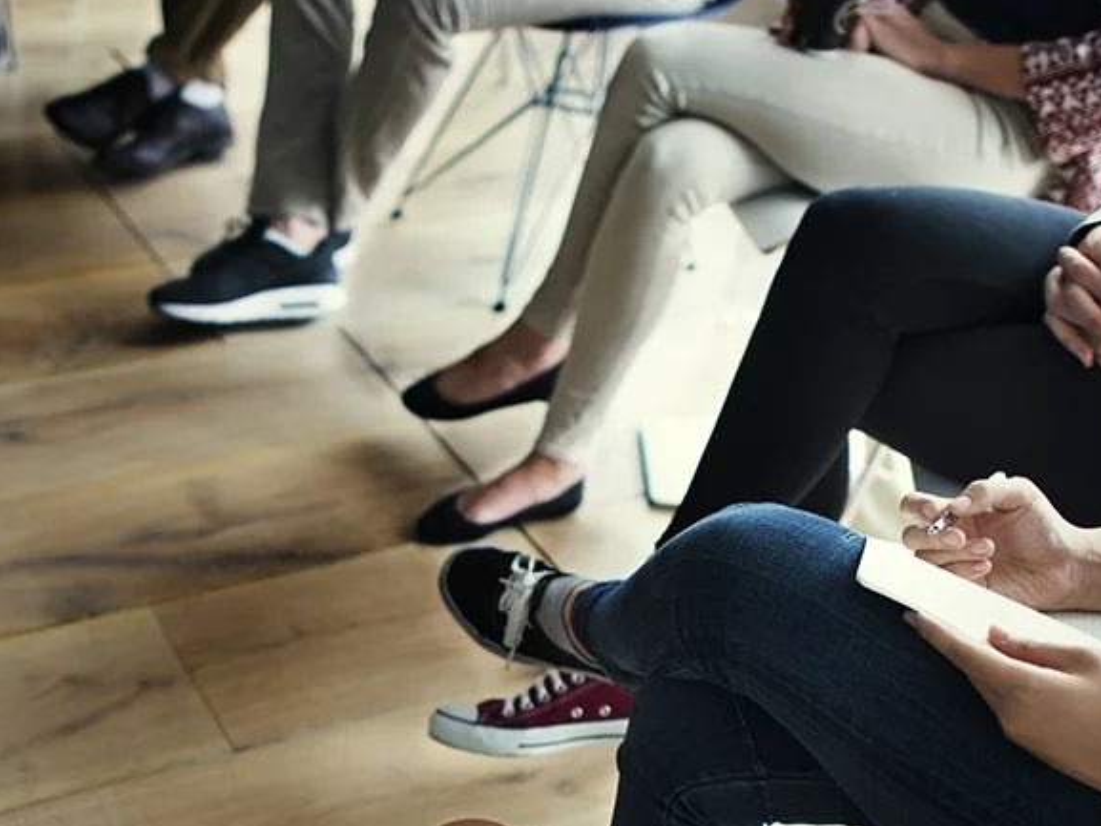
The depth of the black sneaker near (x=256, y=283) is 3.2 m.
The black leather loafer near (x=466, y=531) is at a depth of 2.9 m.
Checking the red canvas sneaker near (x=537, y=718) against the spot at (x=323, y=397), the farther from the camera turns out to be the spot at (x=323, y=397).
The spot at (x=850, y=268) sits 2.4 m from the camera.
The range from the camera to the spot at (x=504, y=245) is 3.6 m.
The estimated depth of the spot at (x=884, y=640) from the camera is 2.0 m.
